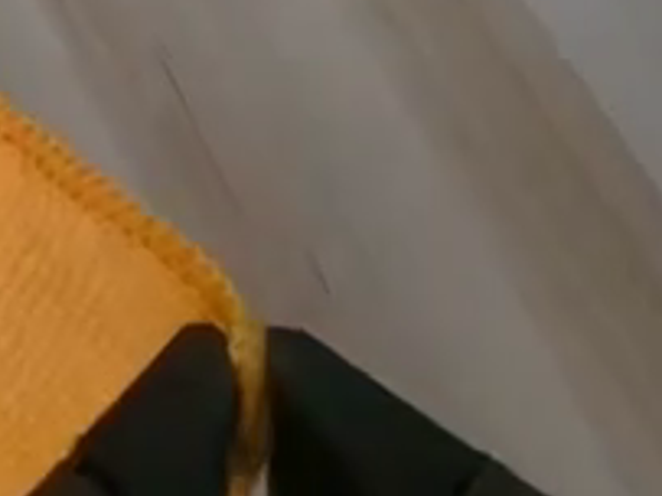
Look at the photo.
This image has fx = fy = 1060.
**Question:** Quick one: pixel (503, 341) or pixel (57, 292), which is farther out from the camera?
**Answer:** pixel (503, 341)

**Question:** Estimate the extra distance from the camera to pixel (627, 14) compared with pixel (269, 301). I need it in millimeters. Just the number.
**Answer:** 33

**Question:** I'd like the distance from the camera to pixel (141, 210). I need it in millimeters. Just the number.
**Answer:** 135

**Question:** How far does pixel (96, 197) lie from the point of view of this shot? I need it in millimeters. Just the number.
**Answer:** 134

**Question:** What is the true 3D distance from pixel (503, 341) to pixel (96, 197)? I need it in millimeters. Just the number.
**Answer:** 64

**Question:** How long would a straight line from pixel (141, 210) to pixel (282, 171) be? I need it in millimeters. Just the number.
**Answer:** 27

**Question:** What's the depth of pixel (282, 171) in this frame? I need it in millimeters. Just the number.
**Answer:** 154

